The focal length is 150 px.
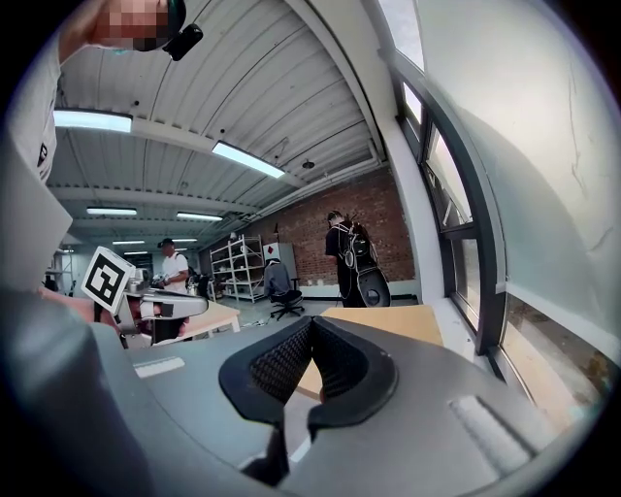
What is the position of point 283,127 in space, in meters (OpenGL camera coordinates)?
(-0.403, 1.669, -1.731)

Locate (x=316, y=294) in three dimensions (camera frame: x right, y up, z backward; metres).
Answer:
(0.114, -1.229, -3.491)

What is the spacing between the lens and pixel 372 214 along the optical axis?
2724 millimetres

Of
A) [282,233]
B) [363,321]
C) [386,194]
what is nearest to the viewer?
[363,321]

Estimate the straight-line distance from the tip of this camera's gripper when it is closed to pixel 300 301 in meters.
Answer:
3.678

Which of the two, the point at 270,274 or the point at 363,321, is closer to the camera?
the point at 363,321

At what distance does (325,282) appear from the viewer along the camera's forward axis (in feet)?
11.018

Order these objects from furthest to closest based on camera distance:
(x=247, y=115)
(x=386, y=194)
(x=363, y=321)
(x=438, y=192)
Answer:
(x=386, y=194), (x=247, y=115), (x=438, y=192), (x=363, y=321)

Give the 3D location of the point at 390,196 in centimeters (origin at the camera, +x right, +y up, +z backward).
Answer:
(149.4, 92.2, -251.7)

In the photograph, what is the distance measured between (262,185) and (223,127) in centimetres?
182.4

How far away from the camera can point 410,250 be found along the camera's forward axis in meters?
2.361

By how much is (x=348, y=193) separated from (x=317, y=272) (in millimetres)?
1929

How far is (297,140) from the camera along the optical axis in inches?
80.63

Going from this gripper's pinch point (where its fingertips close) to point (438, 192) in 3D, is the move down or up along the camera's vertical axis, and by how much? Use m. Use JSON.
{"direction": "up", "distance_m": 0.594}

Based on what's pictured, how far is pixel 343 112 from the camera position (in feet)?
5.165

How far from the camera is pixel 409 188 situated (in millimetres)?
1389

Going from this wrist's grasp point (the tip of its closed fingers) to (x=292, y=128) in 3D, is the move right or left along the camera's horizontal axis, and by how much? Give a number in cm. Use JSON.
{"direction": "left", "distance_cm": 27.8}

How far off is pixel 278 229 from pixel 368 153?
293.7 cm

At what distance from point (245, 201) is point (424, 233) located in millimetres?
4184

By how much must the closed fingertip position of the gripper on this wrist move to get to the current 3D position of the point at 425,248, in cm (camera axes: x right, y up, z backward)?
(121.5, 2.0, -122.4)

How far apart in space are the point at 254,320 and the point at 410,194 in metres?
3.265

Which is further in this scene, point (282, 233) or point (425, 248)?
point (282, 233)

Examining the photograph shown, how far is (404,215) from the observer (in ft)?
7.881

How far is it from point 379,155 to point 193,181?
3735 mm

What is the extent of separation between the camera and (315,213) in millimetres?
3430

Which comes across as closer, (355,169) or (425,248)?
(425,248)

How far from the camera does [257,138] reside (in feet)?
5.969
